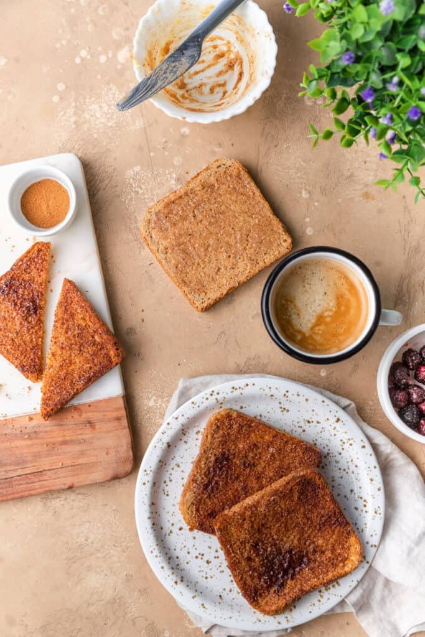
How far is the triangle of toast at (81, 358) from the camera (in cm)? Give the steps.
Edge pixels: (70, 280), (44, 419)
True size ≈ 12.2 cm
Size in the image = √((70 − 44)² + (419 − 280)²) = 141 px
Focal length ≈ 1000 px
Depth = focal length × true size / size in the image = 1000 × 12.2 / 141 = 86.5 cm
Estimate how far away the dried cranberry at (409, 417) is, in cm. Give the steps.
Edge pixels: (399, 410), (417, 429)
True size ≈ 2.2 cm
Size in the image = √((417 − 399)² + (429 − 410)²) = 26 px
Depth = focal length × true size / size in the image = 1000 × 2.2 / 26 = 84.6 cm
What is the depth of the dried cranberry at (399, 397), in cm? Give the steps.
Edge pixels: (398, 388), (398, 409)
True size ≈ 1.8 cm
Size in the image = 409 − 388 = 21 px
Depth = focal length × true size / size in the image = 1000 × 1.8 / 21 = 85.7 cm
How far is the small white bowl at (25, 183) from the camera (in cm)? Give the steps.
Edge pixels: (42, 164), (42, 236)
True size ≈ 6.2 cm
Size in the image = 236 − 164 = 72 px
Depth = focal length × true size / size in the image = 1000 × 6.2 / 72 = 86.1 cm
